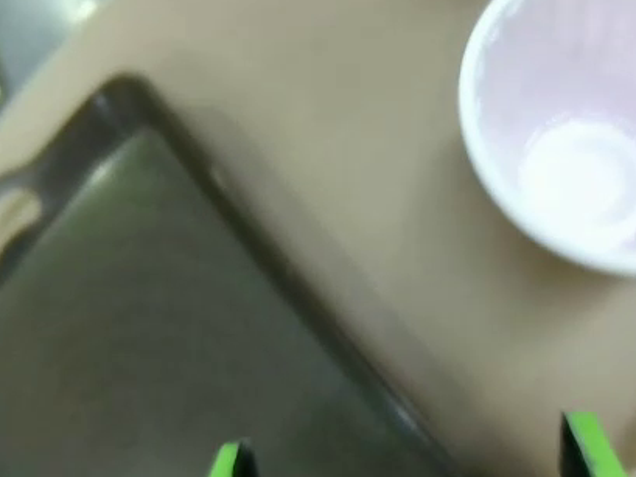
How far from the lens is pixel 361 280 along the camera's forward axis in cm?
24.1

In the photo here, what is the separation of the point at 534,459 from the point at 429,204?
0.397 ft

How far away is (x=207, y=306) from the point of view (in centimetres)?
25.0

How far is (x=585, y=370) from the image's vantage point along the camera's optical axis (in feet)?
0.719

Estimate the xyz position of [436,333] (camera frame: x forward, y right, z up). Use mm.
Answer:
(232, 49, -40)

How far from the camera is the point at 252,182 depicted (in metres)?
0.256

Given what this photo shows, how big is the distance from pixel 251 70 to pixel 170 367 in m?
0.145

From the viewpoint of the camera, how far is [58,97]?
0.286 meters

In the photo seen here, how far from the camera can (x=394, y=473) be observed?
0.227m

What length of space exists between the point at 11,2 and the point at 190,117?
1.536 metres

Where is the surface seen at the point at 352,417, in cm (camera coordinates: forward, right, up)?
(23.4, 1.4, -7.7)

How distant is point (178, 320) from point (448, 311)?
12.1 cm

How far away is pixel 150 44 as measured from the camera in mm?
276

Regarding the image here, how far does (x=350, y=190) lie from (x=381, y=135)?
0.093ft

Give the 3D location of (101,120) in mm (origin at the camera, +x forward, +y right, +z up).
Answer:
(267, -110, 59)

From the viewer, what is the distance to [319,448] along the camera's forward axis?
0.768 feet

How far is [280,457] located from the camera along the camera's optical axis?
237 mm

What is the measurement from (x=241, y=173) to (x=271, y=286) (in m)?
0.054
